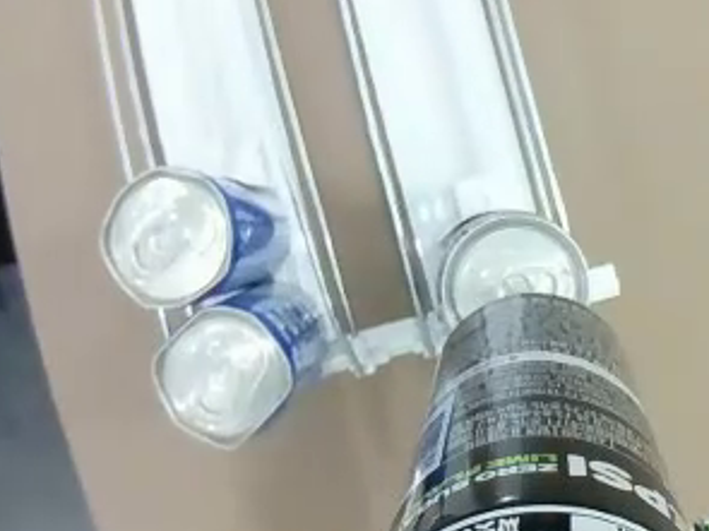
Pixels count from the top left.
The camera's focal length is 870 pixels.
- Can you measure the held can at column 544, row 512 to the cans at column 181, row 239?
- 22.8 cm
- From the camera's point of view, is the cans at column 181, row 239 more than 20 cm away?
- Yes
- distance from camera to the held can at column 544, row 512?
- 11.8 cm
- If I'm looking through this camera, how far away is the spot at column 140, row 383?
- 47.0 cm
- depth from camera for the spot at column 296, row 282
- 45.5 cm
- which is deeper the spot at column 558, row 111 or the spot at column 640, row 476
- The spot at column 558, row 111
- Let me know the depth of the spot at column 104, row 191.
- 46.8 cm
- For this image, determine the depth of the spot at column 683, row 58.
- 43.9 cm
